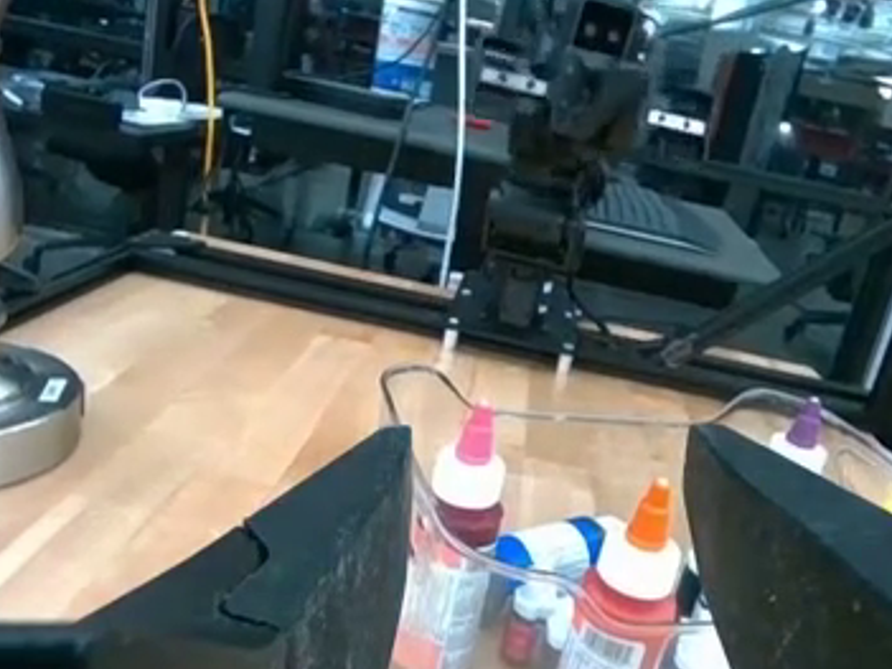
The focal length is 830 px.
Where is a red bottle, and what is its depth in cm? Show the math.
Location: (623, 616)
Endpoints: (575, 612), (666, 643)
Span in the image = √((666 − 575)² + (643 − 612)²) = 96 px
Actual span ≈ 3.4 cm
Depth = focal length × actual span / span in the image = 830 × 3.4 / 96 = 29.4 cm
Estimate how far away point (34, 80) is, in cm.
220.3
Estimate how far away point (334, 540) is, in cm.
7.1
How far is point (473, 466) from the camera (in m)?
0.310
